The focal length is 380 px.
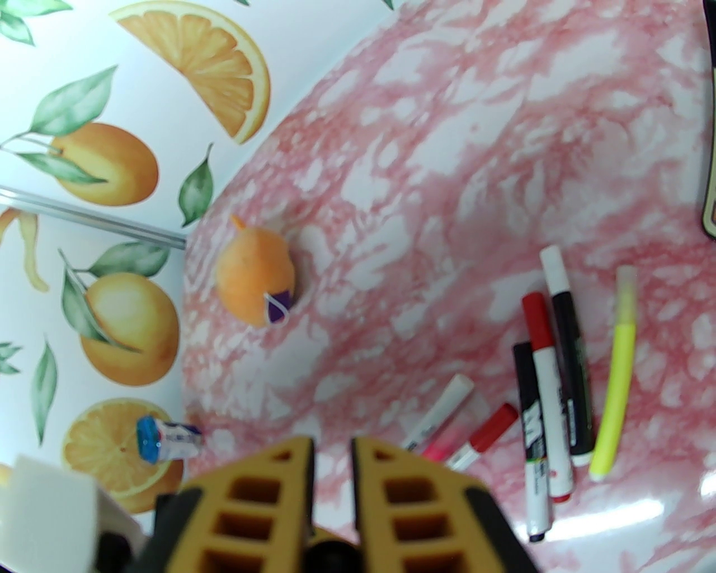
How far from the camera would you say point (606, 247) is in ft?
0.632

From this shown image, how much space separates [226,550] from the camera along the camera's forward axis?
45 mm

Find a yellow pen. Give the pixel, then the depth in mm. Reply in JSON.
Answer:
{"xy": [615, 380], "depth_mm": 161}

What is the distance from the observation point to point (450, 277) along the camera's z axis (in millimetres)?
289

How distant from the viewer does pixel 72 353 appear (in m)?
0.653

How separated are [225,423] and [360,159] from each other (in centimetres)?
43.8

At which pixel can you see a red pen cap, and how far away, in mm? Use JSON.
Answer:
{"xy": [536, 319], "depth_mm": 212}

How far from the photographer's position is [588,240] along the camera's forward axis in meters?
0.204

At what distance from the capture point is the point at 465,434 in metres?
0.245

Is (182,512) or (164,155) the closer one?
(182,512)

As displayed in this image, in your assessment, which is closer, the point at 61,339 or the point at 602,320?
the point at 602,320

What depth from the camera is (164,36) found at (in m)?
0.427

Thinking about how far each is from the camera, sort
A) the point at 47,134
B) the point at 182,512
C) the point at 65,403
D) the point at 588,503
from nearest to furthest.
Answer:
the point at 182,512 < the point at 588,503 < the point at 47,134 < the point at 65,403

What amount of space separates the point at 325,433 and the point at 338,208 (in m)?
0.245

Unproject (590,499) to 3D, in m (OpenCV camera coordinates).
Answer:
(0.164, 0.148, 0.155)

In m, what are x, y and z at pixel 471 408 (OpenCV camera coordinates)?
(0.100, 0.101, 0.248)

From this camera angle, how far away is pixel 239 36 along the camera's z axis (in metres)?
0.458

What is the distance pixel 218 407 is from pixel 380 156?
45.9cm

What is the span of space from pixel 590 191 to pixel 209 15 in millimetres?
515
